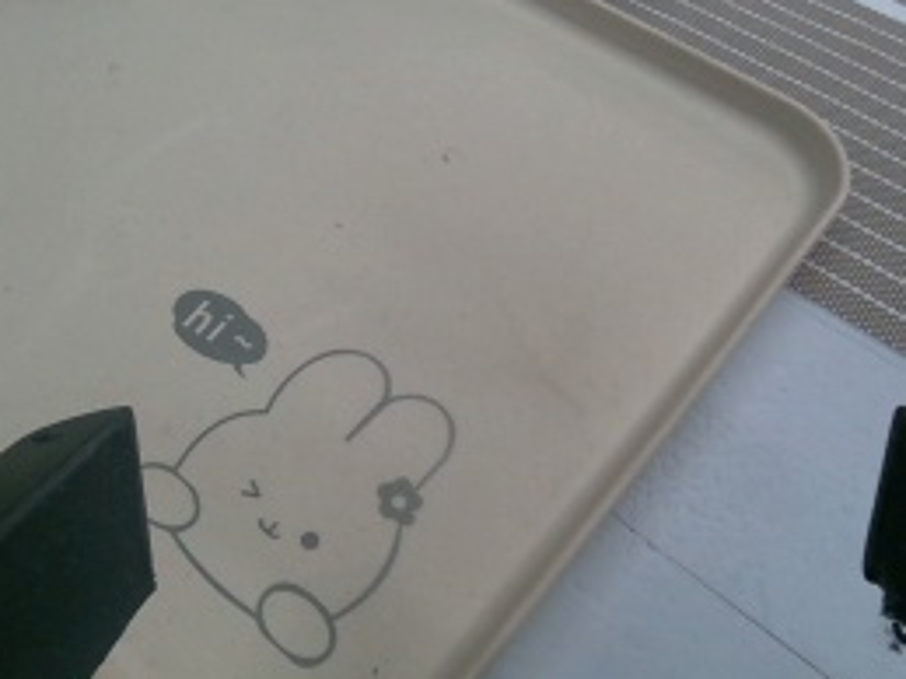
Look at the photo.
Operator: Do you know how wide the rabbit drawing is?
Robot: 6.4 cm
